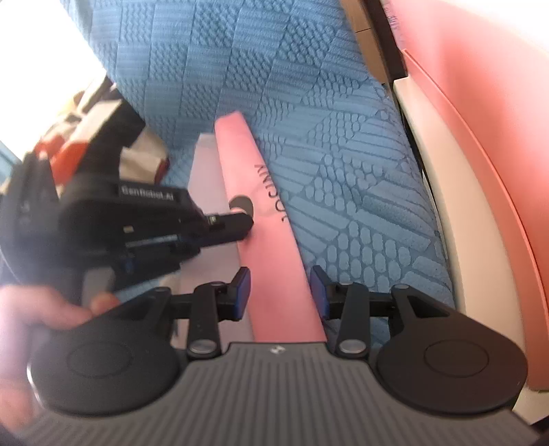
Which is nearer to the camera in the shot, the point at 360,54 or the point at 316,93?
the point at 360,54

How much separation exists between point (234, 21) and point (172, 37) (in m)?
0.093

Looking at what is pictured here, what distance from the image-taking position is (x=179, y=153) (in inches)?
16.52

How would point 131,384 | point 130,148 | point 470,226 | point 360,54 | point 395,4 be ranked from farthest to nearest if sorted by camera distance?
point 130,148
point 360,54
point 395,4
point 470,226
point 131,384

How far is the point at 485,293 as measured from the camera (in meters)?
0.106

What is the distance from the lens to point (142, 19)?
246 millimetres

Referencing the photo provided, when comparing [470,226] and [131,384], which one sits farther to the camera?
[470,226]

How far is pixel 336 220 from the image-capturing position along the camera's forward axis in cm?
19.1

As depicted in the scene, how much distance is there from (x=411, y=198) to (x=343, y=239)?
2.29 inches

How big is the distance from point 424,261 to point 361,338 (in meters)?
0.105

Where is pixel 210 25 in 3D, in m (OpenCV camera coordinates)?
(-0.089, -0.241, 0.261)

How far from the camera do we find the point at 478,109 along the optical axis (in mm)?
111

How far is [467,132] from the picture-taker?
0.141m

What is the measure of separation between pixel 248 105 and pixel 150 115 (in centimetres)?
17.4

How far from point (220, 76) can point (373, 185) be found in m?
0.268

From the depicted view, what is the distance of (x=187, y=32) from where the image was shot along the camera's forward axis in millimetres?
267

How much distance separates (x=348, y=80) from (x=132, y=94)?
1.098ft

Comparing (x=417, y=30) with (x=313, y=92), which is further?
(x=313, y=92)

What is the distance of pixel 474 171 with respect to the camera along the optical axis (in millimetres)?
145

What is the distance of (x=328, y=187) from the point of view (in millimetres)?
213

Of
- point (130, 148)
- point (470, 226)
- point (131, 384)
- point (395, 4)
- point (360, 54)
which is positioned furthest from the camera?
point (130, 148)

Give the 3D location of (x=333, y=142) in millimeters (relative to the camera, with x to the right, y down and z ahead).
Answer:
(54, -66, 242)

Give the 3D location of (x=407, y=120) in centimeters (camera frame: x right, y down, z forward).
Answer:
(13.2, -9.1, 22.5)
